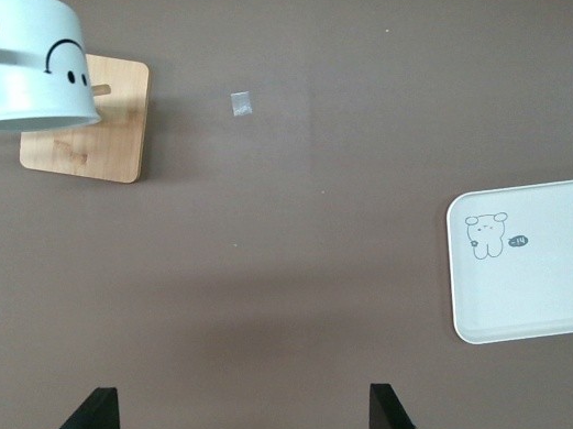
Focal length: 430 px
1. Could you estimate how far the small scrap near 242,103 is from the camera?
22.7 in.
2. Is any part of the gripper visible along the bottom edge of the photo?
Yes, two dark gripper tips are visible along the bottom edge.
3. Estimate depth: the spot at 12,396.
23.3 in.
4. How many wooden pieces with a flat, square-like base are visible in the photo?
Only one
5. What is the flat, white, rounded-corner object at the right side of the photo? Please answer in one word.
Tray
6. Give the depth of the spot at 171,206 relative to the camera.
23.0 in.
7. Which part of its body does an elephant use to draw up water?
Its trunk
